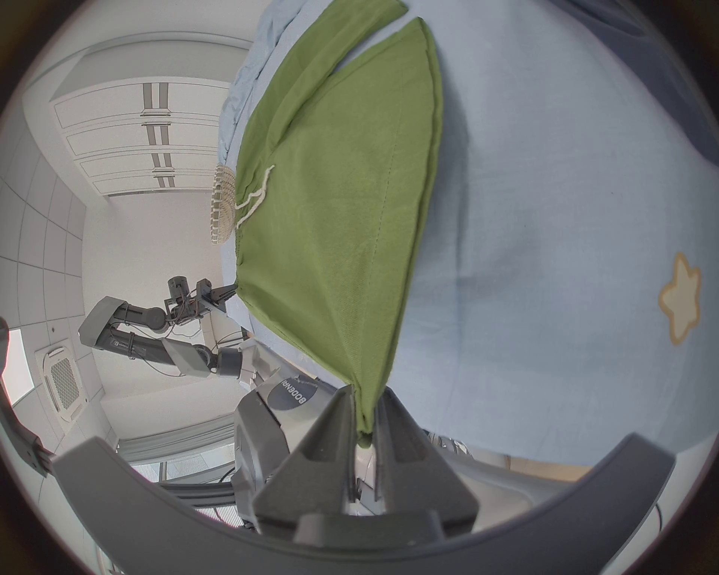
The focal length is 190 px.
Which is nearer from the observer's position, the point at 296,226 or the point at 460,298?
the point at 460,298

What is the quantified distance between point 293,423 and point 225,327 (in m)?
3.606

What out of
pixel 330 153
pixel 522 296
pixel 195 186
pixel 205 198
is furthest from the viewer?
pixel 205 198

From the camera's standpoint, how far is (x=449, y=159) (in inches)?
3.57

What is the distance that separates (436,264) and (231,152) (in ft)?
3.507

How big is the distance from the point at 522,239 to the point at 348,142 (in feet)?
0.475

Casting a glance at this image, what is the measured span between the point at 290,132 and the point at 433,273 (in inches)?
10.10

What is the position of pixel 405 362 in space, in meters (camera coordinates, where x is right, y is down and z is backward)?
(0.034, 0.054, -0.133)

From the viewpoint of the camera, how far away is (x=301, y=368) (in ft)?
0.953

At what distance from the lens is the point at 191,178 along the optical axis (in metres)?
1.534

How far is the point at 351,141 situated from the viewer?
0.442 ft

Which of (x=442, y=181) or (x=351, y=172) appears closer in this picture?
(x=442, y=181)

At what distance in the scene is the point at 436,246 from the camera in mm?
107

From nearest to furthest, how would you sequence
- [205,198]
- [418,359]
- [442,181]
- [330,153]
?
[442,181] < [418,359] < [330,153] < [205,198]

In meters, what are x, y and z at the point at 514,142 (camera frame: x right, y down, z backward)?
(0.076, -0.071, -0.064)

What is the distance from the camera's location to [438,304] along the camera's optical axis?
11.0 cm

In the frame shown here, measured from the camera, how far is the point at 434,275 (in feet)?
0.362

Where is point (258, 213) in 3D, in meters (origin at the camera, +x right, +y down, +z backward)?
(-0.178, -0.131, -0.308)

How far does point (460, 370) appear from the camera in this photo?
103 millimetres

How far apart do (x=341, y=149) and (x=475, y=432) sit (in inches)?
9.22

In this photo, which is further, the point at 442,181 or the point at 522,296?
the point at 442,181

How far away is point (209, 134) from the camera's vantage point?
42.52 inches

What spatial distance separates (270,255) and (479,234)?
0.253m
